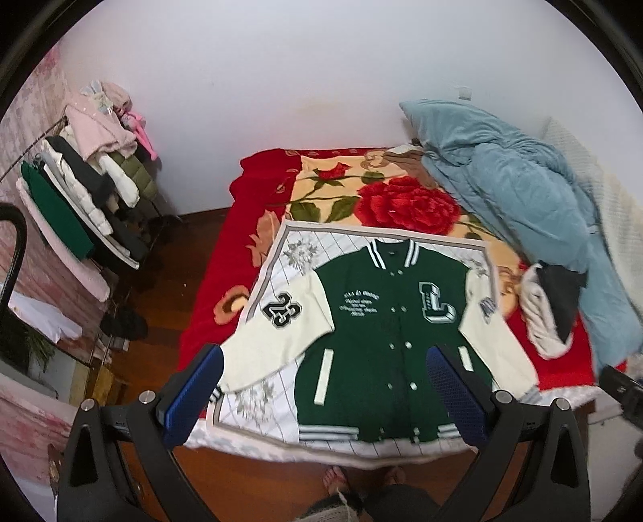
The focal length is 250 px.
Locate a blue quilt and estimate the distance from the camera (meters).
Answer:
[521,188], 0.738 meters

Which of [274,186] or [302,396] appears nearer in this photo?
[302,396]

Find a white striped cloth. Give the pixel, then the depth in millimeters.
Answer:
[281, 409], 613 millimeters

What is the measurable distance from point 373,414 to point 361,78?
1529mm

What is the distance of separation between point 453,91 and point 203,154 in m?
1.68

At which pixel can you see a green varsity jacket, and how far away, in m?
(385, 333), 0.724 m

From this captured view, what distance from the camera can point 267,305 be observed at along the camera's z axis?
2.673 ft

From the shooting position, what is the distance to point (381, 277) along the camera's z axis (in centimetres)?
84.3

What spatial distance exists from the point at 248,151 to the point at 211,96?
1.524ft

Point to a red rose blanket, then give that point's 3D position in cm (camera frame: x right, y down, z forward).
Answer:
[401,200], at (37.5, -33.8, 109.1)

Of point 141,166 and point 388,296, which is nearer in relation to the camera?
point 388,296

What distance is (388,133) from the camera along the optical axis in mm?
1300

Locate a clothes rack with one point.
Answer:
(89, 188)

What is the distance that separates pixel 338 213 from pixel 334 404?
0.80 meters

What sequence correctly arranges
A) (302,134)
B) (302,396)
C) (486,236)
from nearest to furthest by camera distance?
(302,396) < (486,236) < (302,134)

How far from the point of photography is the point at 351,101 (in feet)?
3.75

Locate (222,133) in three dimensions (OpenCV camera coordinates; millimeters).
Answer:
(-646, -887, 1278)

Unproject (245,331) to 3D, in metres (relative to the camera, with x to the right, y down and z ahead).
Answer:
(-0.259, 0.200, 0.758)

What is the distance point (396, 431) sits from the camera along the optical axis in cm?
54.4

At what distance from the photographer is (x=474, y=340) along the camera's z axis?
652mm

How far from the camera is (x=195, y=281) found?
1.45 meters

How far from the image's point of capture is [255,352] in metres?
0.72
